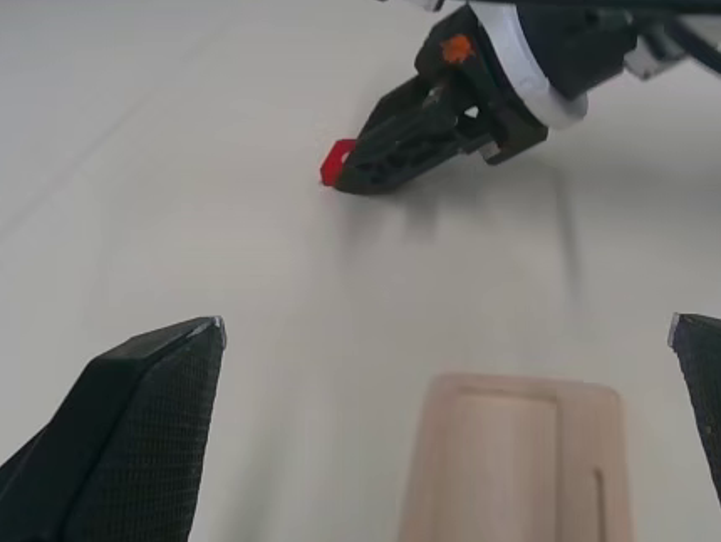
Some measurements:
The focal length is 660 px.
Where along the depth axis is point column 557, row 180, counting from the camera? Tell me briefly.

Relative to the camera, point column 557, row 180 sits at a depth of 31.1 cm.

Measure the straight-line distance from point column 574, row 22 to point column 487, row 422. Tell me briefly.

The Euclidean distance from point column 574, row 22 to point column 487, row 422 measures 14.4 cm.

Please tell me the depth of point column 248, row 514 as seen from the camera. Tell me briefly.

In camera coordinates, point column 248, row 514 has a depth of 19.3 cm.

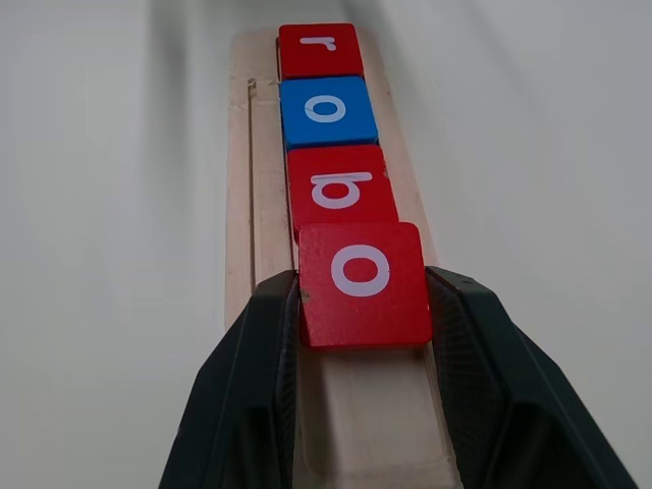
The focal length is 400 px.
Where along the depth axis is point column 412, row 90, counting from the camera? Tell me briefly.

Relative to the camera, point column 412, row 90 sits at a depth of 16.2 cm.

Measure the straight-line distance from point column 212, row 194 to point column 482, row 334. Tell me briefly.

The Euclidean distance from point column 212, row 194 to point column 482, row 334 measures 9.8 cm.

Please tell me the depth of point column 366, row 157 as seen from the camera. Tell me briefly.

In camera coordinates, point column 366, row 157 has a depth of 13.0 cm.

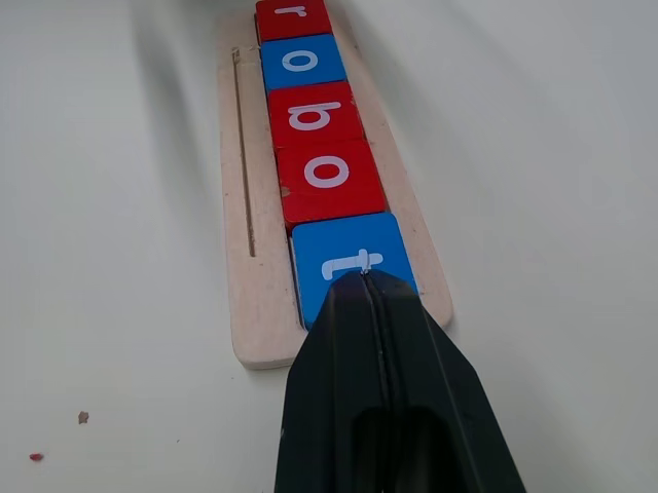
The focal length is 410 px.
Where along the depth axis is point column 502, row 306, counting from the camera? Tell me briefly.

Relative to the camera, point column 502, row 306 sits at a depth of 11.8 cm.

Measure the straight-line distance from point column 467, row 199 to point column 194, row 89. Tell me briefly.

The Euclidean distance from point column 467, row 199 to point column 194, row 89 measures 11.8 cm.

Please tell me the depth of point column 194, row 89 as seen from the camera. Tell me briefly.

In camera coordinates, point column 194, row 89 has a depth of 16.8 cm.

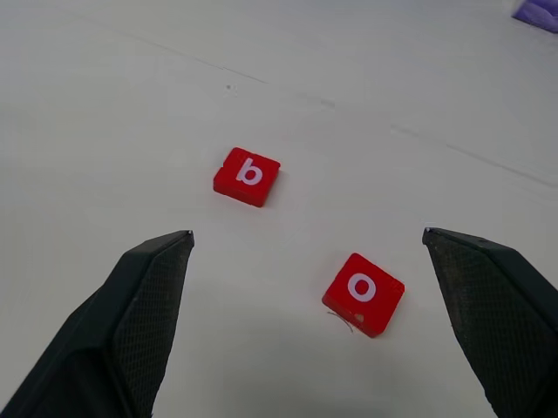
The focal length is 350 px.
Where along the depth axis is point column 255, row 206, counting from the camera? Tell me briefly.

Relative to the camera, point column 255, row 206 sits at a depth of 20.7 cm.

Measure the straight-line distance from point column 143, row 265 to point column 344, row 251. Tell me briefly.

The Euclidean distance from point column 143, row 265 to point column 344, row 251 measures 14.5 cm.

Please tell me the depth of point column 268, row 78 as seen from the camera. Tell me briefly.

In camera coordinates, point column 268, row 78 has a depth of 28.6 cm.

